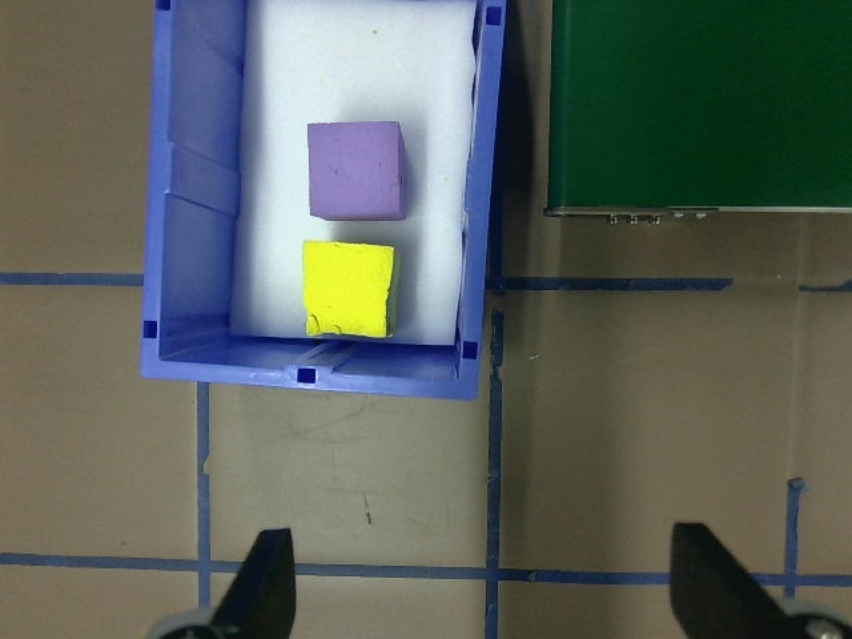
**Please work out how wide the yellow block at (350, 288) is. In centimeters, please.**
Something like 6.1 centimeters.

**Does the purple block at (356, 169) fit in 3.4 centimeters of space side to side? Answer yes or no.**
no

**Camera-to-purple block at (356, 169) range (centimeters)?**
The purple block at (356, 169) sits about 41.1 centimeters away.

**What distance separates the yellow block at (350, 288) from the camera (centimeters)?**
The camera is 41.4 centimeters from the yellow block at (350, 288).

